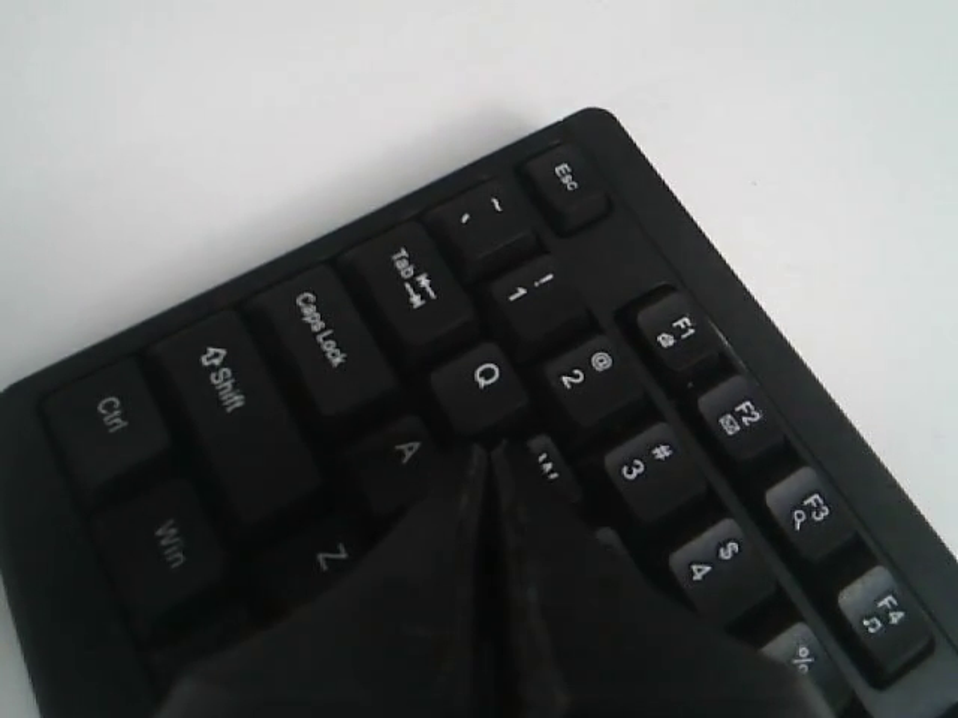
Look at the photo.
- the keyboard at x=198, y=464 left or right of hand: left
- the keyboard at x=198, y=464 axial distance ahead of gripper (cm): 1.0
